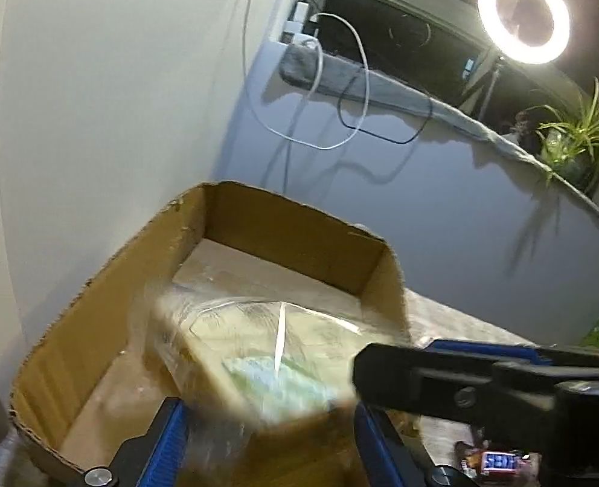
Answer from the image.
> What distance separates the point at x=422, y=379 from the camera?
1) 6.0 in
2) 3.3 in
2
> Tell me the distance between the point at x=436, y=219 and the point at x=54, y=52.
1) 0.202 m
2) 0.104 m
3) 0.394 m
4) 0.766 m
4
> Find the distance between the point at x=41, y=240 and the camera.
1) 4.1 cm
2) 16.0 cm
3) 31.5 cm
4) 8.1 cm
2
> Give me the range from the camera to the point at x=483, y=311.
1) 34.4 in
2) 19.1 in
1
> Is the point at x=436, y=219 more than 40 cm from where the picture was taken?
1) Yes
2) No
1
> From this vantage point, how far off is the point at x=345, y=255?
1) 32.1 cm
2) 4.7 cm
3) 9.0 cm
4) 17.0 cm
1
